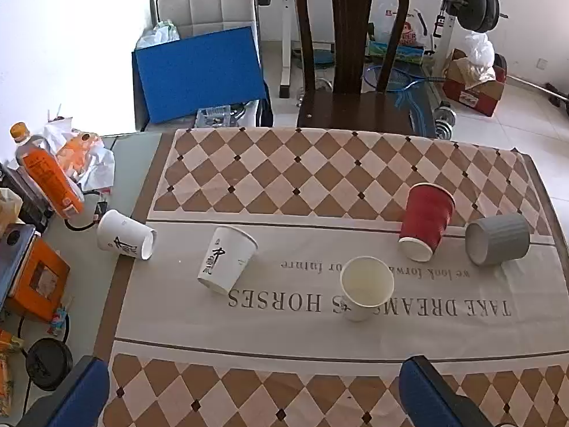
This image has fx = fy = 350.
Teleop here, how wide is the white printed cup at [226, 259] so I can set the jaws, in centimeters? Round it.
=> About 6 cm, judging by the image.
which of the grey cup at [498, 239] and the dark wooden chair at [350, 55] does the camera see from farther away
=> The dark wooden chair is further.
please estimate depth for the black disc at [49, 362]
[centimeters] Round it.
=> It's roughly 49 cm from the lens.
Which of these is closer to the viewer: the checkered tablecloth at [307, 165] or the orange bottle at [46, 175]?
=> It looks like the orange bottle is nearer.
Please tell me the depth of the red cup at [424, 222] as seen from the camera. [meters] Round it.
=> Looks like 0.51 m.
